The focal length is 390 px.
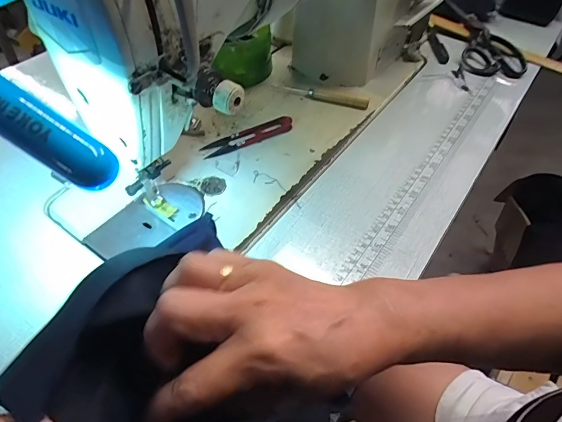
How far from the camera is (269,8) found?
0.274 meters

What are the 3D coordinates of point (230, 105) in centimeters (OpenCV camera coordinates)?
(-3.2, -6.7, 24.4)

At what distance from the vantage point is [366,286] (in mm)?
235

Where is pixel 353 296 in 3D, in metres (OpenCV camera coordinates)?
(0.042, 0.050, 0.224)

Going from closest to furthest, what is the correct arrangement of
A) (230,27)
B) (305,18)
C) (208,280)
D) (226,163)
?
(208,280)
(230,27)
(226,163)
(305,18)

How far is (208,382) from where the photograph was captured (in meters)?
0.172

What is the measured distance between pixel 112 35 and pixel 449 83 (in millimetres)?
424

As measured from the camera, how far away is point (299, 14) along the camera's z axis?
0.446 m

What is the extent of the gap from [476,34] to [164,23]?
50.8 centimetres

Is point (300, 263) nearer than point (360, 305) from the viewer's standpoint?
No

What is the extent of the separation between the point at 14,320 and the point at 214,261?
0.185 metres

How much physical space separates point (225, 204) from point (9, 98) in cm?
20.3

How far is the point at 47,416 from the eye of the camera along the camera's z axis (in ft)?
0.549

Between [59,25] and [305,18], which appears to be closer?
[59,25]

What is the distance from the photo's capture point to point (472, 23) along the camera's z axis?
1.826 feet

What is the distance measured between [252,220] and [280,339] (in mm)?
175

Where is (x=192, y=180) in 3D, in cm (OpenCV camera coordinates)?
(-8.4, -3.0, 36.9)

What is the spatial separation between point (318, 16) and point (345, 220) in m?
0.237

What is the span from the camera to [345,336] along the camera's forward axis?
0.645 ft

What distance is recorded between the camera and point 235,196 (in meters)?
0.360

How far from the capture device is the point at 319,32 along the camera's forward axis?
0.452 m

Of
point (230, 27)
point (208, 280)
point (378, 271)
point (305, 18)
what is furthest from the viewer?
point (305, 18)

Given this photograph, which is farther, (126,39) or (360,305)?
(360,305)
